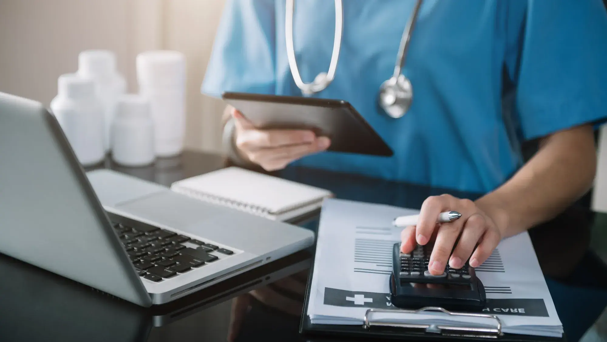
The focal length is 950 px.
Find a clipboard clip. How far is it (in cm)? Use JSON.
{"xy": [438, 327], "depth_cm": 78.8}
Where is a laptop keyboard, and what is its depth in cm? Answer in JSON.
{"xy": [164, 250], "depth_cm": 89.4}
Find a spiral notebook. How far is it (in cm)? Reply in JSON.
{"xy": [254, 193], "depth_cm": 111.0}
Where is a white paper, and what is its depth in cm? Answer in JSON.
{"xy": [371, 272], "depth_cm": 88.0}
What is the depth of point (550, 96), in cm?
117.9
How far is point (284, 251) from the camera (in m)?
0.942
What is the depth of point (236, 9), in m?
1.339
